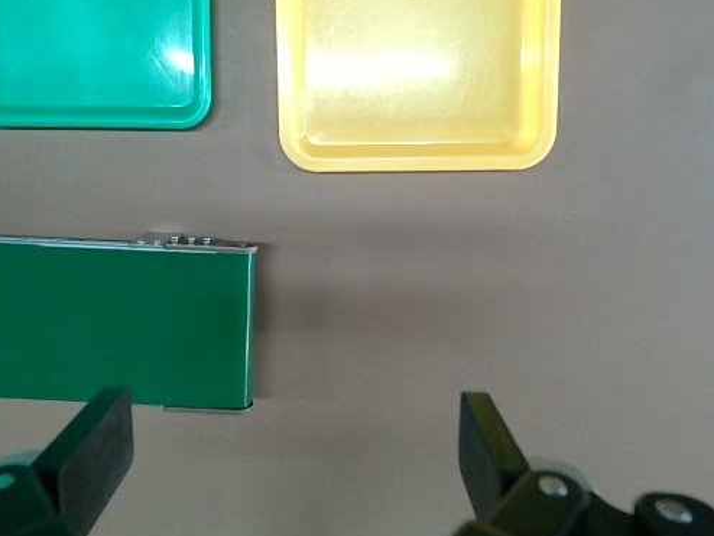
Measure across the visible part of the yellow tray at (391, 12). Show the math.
Real span ≈ 26.4 cm
Edge pixels: (278, 12), (558, 12)
Span in pixels = 558 - 278 = 280 px
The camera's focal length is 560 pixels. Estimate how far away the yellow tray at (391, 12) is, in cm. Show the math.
Depth = focal length × real span / span in pixels = 560 × 26.4 / 280 = 52.8 cm
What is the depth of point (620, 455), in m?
0.602
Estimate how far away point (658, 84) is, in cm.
55.2
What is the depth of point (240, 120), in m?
0.555
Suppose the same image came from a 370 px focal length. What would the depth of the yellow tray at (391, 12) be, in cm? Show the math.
Depth = focal length × real span / span in pixels = 370 × 26.4 / 280 = 34.9 cm
